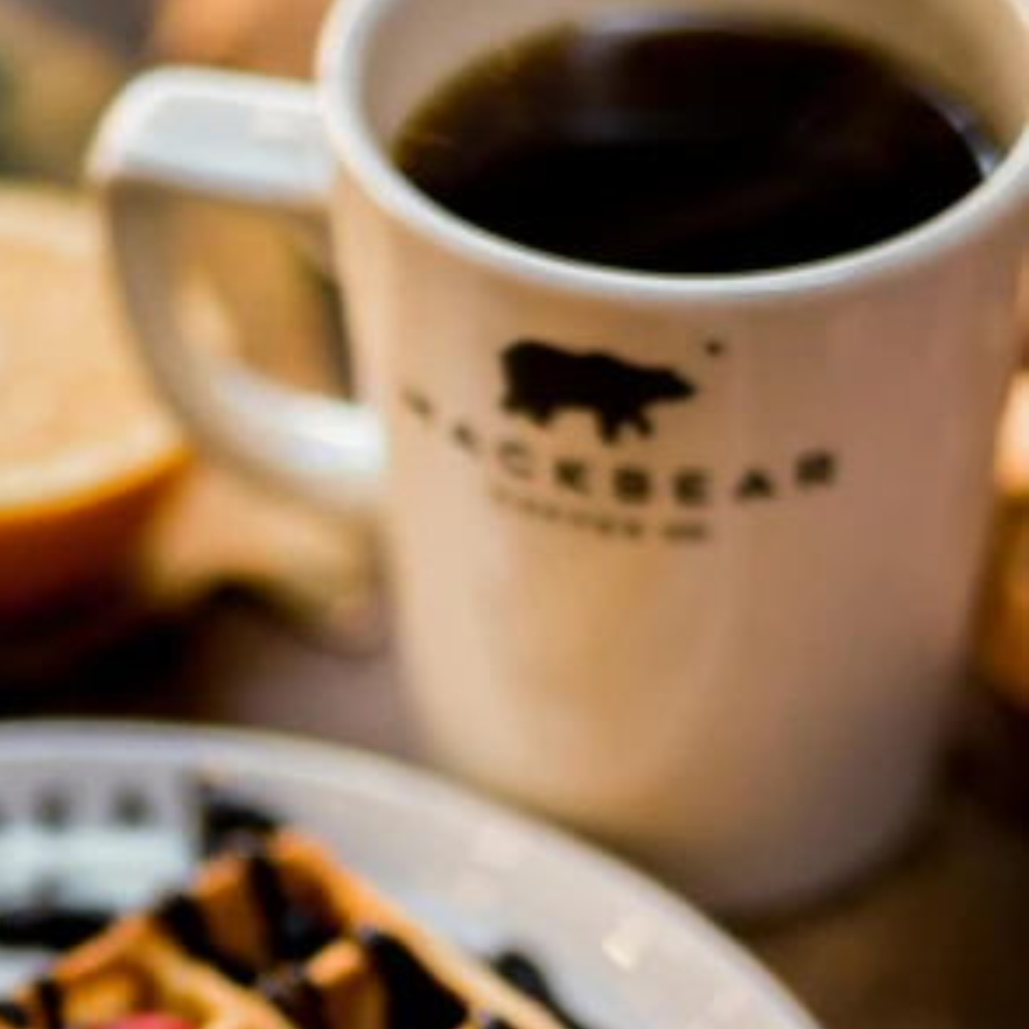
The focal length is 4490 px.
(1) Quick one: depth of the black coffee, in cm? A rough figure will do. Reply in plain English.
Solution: The distance from the camera to the black coffee is 59cm.
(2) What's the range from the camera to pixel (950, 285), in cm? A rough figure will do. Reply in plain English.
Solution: In this image, the depth of pixel (950, 285) is roughly 55cm.
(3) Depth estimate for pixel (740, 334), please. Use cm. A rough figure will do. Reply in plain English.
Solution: By my estimate, pixel (740, 334) is 54cm from the camera.
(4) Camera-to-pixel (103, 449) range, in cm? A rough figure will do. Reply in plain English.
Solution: From the viewpoint of this photo, pixel (103, 449) is 65cm away.
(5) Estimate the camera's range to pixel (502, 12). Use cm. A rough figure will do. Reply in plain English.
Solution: Pixel (502, 12) lies at roughly 60cm from the camera.
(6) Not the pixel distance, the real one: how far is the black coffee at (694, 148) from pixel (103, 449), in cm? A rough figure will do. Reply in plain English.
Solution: Measured point to point, the black coffee at (694, 148) and pixel (103, 449) are 10cm apart.
